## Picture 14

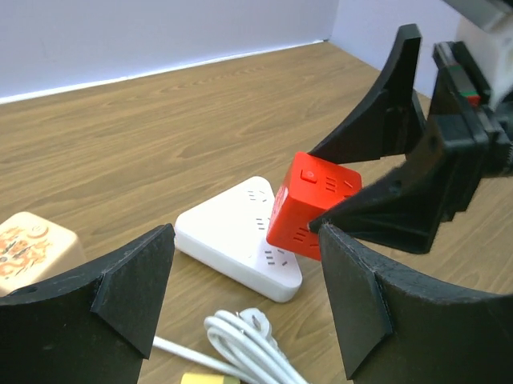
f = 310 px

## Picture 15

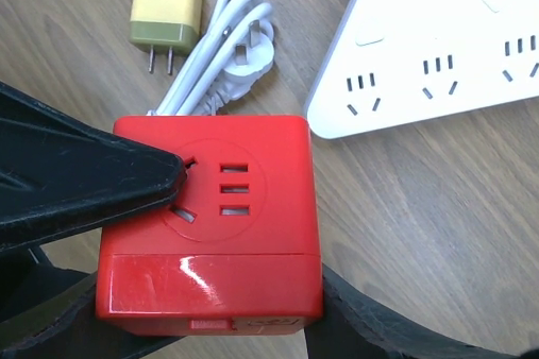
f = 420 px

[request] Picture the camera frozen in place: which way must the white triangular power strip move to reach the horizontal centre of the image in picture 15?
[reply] left
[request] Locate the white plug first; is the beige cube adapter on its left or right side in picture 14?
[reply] left
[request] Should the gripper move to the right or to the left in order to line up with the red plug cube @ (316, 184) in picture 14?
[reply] right
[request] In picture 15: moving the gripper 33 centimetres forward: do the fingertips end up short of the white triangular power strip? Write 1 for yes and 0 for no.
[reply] 0
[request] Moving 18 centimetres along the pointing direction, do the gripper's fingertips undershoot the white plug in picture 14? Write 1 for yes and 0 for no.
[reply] 0
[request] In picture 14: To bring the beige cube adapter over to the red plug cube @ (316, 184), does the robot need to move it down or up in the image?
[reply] up
